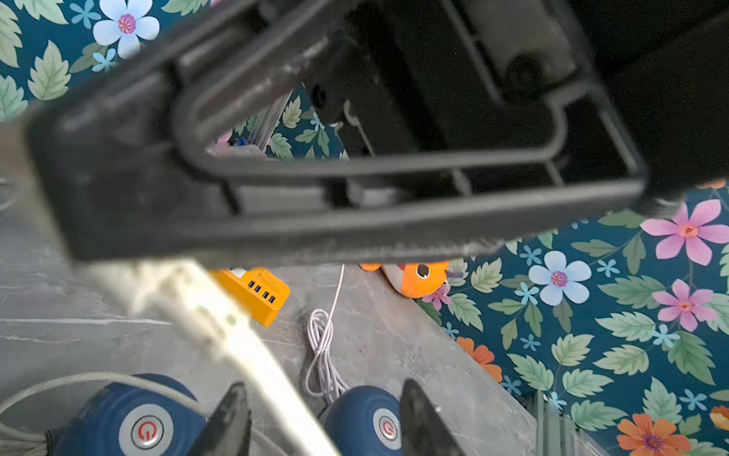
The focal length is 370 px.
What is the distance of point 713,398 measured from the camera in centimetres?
62.5

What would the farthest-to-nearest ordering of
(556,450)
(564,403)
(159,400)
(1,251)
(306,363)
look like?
(564,403) → (556,450) → (306,363) → (1,251) → (159,400)

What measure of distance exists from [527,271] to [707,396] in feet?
0.937

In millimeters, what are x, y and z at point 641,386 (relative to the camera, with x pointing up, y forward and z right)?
(-234, 661, 440)

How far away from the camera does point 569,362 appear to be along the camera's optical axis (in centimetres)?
69.8

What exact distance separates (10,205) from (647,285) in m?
0.866

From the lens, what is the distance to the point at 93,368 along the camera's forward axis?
1.050 ft

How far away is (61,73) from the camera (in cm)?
39.6

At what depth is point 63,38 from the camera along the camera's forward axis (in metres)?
0.373

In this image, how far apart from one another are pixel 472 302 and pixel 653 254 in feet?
0.940

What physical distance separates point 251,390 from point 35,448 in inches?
7.18

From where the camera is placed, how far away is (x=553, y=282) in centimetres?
67.3

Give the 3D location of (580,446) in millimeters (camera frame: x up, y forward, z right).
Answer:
(-334, 680, 353)

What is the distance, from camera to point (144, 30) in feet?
1.451

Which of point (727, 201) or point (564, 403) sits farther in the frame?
point (564, 403)

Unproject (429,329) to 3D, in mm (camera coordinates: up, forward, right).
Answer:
(-161, 667, 107)

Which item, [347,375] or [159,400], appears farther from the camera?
[347,375]

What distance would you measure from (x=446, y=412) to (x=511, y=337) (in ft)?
0.791

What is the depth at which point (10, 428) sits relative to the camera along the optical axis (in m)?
0.260

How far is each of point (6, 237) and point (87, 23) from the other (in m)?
0.242

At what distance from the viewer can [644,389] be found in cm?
66.2

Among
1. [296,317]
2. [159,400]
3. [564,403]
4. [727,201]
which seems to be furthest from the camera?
[564,403]

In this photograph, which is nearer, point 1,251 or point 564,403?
point 1,251
